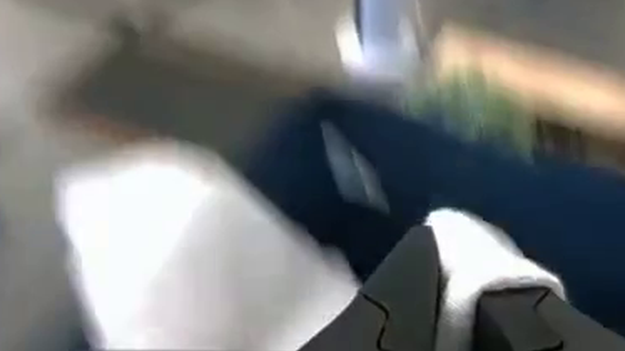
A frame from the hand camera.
If I'm looking through this camera, how far away is point (567, 259)?
319 mm
depth of point (126, 57)
1844 mm
Judge whether point (278, 132) lies more than 150 mm away from the camera.
Yes
How far from the camera would you say point (378, 251) is?
415 mm
quick q: point (107, 22) farther from cam than point (269, 149)?
Yes
How far is point (256, 17) from where the picture was taken?
2045 mm
